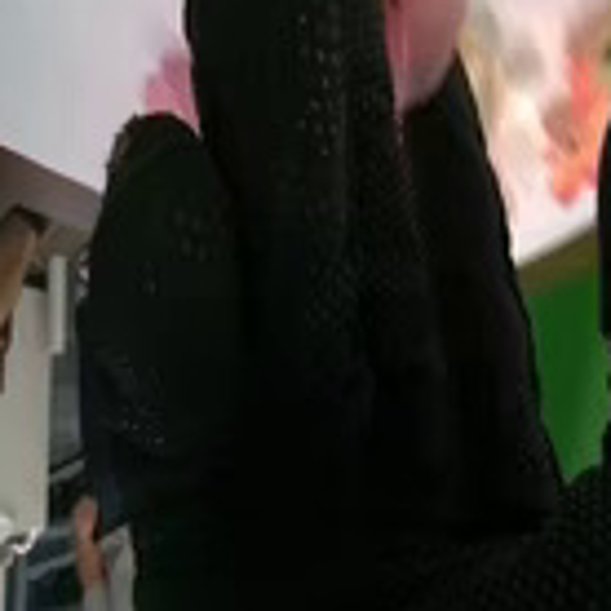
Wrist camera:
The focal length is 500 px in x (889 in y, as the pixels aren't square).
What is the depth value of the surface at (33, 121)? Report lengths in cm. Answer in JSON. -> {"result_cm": 18.5}
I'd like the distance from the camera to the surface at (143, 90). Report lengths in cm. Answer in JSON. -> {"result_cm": 18.0}
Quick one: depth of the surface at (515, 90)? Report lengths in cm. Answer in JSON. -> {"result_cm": 20.0}
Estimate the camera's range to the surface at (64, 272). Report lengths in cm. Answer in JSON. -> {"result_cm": 203.0}
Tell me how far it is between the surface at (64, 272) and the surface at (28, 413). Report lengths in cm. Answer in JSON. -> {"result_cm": 31.5}
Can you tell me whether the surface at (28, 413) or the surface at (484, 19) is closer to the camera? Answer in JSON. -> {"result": "surface at (484, 19)"}
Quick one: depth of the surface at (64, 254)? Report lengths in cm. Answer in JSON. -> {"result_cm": 201.8}
